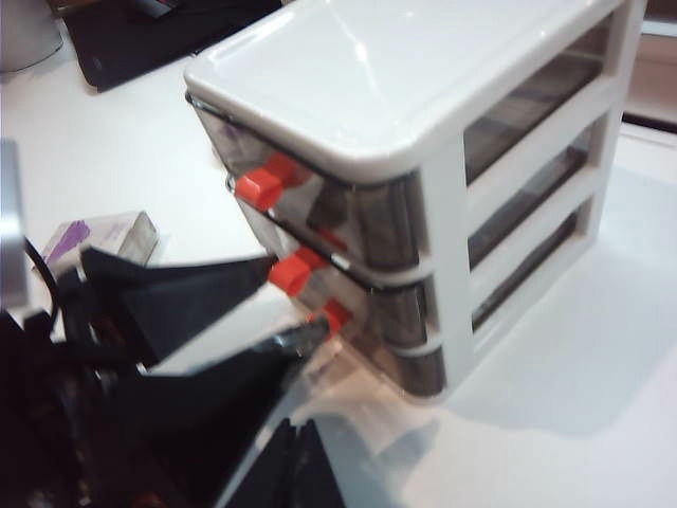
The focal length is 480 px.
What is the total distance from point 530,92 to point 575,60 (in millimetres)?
37

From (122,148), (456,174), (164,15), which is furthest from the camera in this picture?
(164,15)

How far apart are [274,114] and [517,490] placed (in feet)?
0.634

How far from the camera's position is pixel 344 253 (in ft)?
0.647

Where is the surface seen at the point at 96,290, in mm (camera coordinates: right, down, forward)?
(-104, 16, 203)

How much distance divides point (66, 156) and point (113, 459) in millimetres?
490

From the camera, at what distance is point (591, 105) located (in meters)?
0.220

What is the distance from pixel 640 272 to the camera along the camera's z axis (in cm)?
28.0

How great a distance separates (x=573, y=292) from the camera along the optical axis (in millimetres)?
281

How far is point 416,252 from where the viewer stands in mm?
181

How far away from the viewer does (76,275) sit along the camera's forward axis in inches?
7.95

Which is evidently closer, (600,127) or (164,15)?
(600,127)

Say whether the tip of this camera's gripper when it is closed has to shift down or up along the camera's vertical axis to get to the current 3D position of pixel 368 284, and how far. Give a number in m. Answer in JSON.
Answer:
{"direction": "up", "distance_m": 0.024}

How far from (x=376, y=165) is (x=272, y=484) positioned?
0.099 m

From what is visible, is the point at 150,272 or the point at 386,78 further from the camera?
the point at 150,272

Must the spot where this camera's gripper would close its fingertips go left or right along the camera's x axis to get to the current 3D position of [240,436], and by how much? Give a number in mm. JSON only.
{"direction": "left", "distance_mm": 30}

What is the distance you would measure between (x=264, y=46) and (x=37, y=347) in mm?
154

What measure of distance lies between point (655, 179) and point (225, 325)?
306 millimetres

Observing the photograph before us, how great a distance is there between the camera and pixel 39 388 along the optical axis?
163 millimetres

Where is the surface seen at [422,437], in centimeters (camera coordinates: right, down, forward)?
(3.9, 9.3, 24.3)

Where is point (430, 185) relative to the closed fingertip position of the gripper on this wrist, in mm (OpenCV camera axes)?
(38, -60, 67)

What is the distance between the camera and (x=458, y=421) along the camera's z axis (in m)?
0.245

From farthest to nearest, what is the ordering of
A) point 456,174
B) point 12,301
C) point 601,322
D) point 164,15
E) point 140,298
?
point 164,15 → point 601,322 → point 140,298 → point 456,174 → point 12,301

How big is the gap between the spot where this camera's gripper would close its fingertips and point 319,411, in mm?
176

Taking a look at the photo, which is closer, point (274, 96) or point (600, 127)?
point (274, 96)

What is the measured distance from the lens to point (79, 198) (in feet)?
1.531

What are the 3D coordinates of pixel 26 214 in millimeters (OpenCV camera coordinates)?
(-308, -37, 469)
